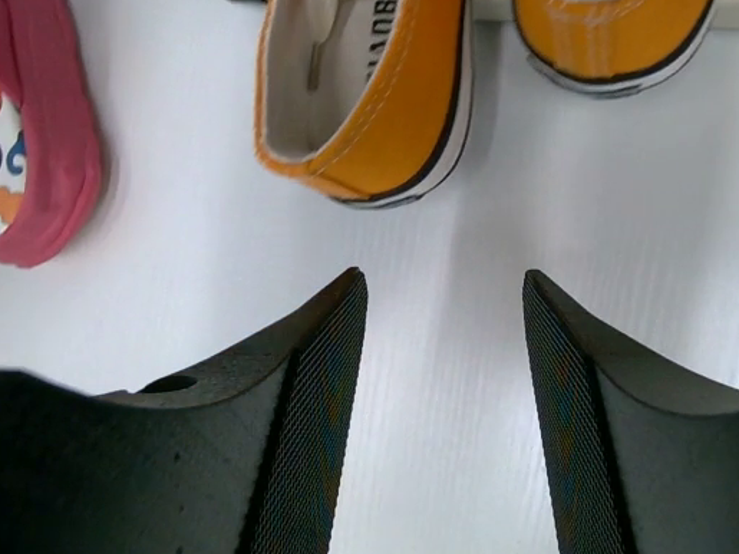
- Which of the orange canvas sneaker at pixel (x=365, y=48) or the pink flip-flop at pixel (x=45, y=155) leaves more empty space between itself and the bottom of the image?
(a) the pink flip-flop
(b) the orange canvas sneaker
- (b)
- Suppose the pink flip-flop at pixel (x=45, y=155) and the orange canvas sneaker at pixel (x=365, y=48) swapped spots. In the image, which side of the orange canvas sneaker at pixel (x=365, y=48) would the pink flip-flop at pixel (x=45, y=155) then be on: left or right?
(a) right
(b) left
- (a)
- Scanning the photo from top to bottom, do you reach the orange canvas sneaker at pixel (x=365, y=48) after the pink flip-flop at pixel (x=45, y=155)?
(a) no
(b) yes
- (a)
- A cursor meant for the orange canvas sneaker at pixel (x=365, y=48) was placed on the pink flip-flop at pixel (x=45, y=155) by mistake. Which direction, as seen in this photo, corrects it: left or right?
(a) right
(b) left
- (a)
